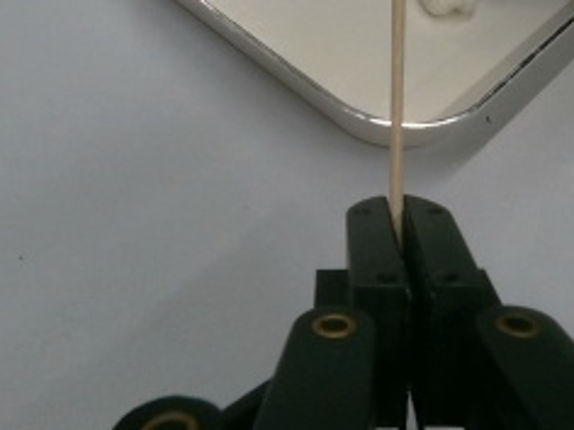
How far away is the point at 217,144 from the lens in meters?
0.162

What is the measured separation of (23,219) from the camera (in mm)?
150

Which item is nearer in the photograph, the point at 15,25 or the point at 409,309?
the point at 409,309

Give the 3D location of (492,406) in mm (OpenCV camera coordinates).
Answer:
(26, 24, 63)

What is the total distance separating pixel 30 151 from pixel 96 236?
1.45 inches

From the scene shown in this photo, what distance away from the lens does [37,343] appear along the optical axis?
0.132 meters

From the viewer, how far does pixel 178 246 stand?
145mm

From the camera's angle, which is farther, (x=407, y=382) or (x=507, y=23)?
(x=507, y=23)

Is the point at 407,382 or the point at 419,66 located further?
the point at 419,66

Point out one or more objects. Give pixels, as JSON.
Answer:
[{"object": "thin wooden skewer", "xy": [400, 66]}]

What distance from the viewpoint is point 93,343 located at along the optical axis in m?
0.132

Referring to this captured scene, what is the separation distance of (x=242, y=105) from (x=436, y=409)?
12.0 cm

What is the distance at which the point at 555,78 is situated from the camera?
178mm

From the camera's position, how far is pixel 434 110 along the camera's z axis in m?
0.167

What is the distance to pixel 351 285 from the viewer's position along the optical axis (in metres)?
0.079

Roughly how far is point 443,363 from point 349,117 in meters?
0.091

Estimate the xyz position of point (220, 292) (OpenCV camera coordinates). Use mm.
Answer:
(-17, 20, 138)

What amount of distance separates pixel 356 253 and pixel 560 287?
83mm
